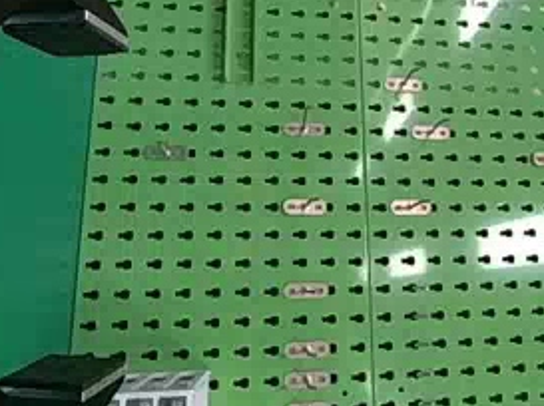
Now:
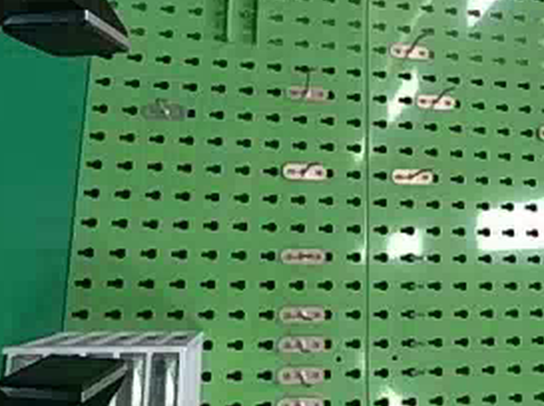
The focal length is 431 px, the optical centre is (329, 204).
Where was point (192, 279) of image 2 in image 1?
[196, 318]
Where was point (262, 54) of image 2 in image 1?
[259, 93]
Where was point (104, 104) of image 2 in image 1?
[106, 147]
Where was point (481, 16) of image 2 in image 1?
[471, 48]
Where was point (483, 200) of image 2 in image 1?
[482, 227]
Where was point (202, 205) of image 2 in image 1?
[204, 244]
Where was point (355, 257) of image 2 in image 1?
[358, 290]
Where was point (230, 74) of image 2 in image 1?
[229, 113]
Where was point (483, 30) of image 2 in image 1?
[474, 61]
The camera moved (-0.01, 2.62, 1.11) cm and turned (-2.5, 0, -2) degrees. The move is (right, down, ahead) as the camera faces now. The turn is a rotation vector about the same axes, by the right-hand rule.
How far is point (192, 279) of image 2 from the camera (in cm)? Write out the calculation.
Match in image 1: (196, 318)
Lens distortion: small
Corrected for the turn = (196, 318) rotated by (2.5, 0, 2) degrees = (194, 293)
Parallax in y = 293 - 279 = 14 px
Pixels from centre = 293 - 204 = 89 px
Depth = (focal length × move down - pixels from centre × move ahead) / parallax = (431 × 2.62 - 89 × 1.11) / 14 = (1129.22 - 98.79) / 14 = 1030.43 / 14 = 73.6 cm
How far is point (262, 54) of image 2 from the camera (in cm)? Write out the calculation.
Match in image 1: (259, 93)
Lens distortion: small
Corrected for the turn = (259, 93) rotated by (2.5, 0, 2) degrees = (262, 70)
Parallax in y = 70 - 54 = 16 px
Pixels from centre = 70 - 204 = -134 px
Depth = (focal length × move down - pixels from centre × move ahead) / parallax = (431 × 2.62 - (-134) × 1.11) / 16 = (1129.22 - (-148.74)) / 16 = 1277.96 / 16 = 79.9 cm
